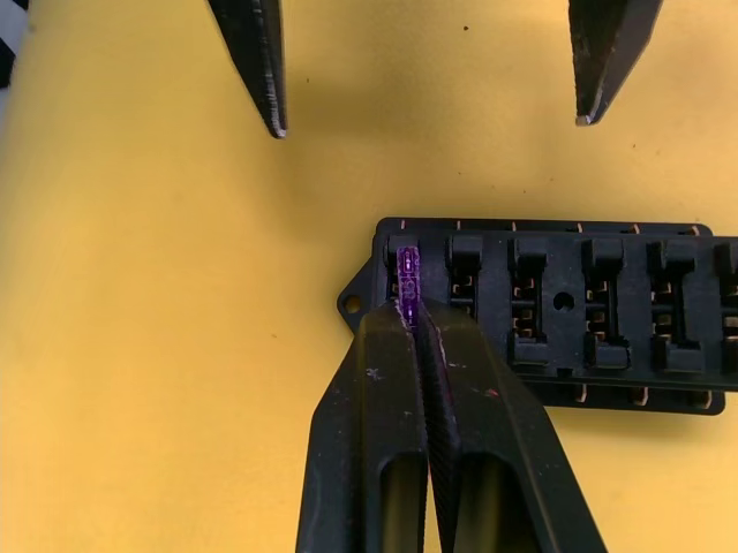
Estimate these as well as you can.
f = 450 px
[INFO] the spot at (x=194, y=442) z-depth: 4.9 in
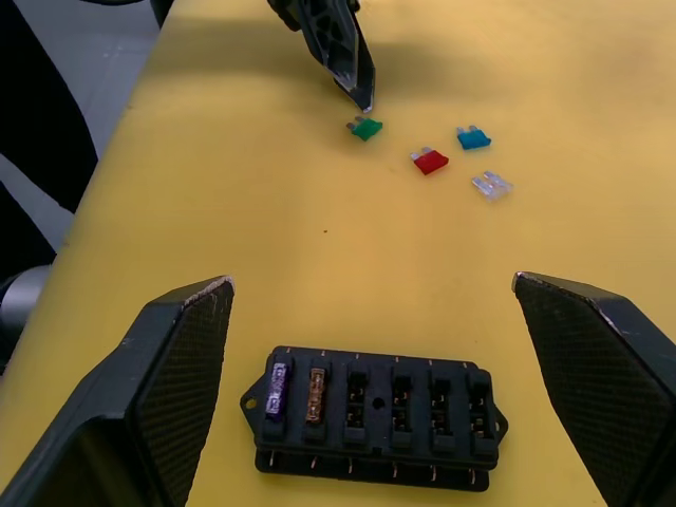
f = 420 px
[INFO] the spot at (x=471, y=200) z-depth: 9.4 in
